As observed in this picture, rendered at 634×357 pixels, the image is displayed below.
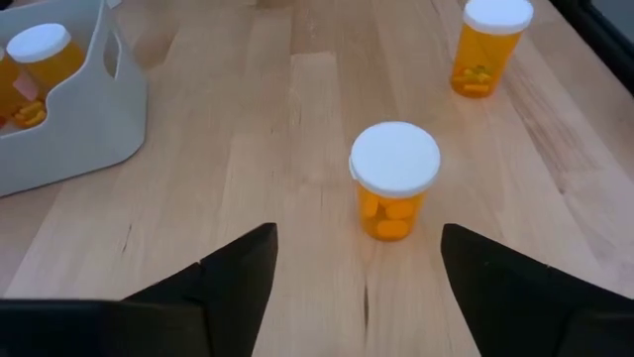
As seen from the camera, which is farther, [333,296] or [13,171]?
[13,171]

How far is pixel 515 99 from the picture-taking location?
0.27 meters

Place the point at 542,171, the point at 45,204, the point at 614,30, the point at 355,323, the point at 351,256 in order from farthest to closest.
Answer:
the point at 614,30, the point at 45,204, the point at 542,171, the point at 351,256, the point at 355,323

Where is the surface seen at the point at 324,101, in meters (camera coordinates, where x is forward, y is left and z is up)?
(0.285, -0.004, 0.071)

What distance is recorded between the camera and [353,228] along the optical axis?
214 millimetres

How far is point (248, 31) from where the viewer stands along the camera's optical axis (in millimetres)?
363

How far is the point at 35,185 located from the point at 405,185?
287mm

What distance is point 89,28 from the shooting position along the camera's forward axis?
0.950 feet

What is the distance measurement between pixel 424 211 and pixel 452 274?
12.4 cm

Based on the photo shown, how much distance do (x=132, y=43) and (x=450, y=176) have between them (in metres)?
0.38

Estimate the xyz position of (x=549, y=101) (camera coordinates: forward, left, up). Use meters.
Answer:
(0.262, -0.189, 0.066)

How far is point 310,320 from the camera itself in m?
0.18

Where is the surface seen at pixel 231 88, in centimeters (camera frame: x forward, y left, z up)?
(30.8, 8.5, 9.0)

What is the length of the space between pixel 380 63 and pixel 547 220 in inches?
7.62

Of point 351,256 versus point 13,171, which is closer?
point 351,256

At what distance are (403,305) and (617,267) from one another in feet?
0.42

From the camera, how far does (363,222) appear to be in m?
0.20

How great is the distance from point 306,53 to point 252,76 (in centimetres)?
6.2

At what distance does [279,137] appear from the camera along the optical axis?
0.871 feet

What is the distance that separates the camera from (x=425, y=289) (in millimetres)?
187

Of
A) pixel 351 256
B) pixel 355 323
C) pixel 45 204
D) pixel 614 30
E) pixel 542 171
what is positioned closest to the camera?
pixel 355 323

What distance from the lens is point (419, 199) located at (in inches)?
6.73

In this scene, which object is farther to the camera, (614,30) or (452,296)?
(614,30)
